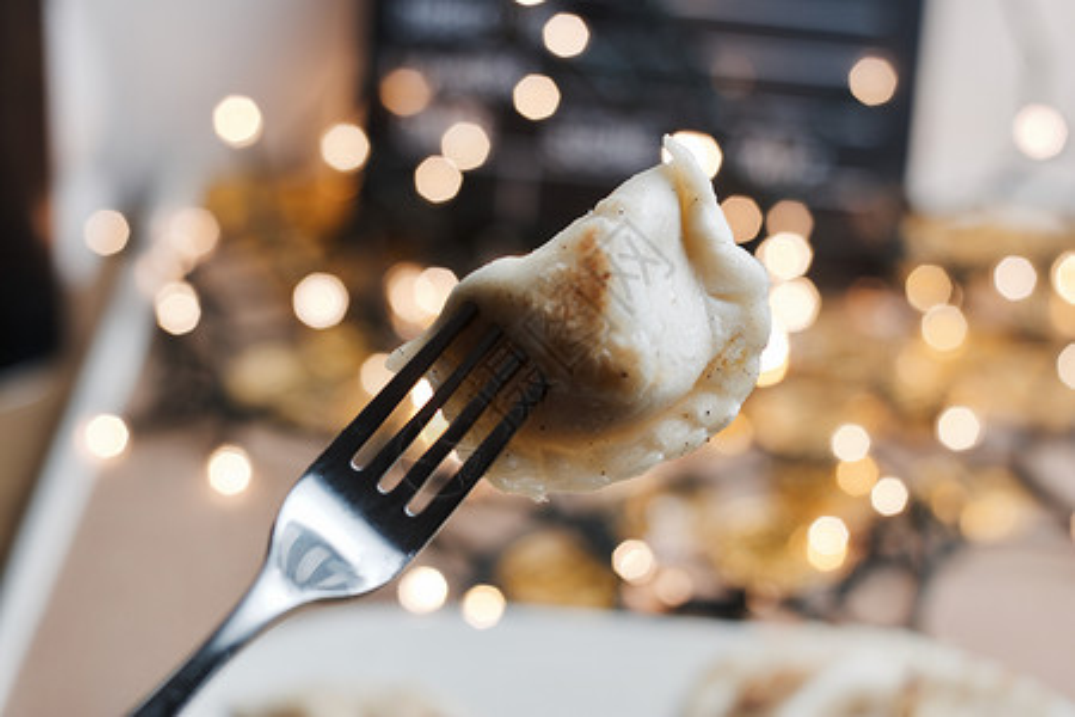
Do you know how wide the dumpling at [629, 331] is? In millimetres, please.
51
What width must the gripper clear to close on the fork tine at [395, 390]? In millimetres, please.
4
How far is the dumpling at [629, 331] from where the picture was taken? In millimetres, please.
328
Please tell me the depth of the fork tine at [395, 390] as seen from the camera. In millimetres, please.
327
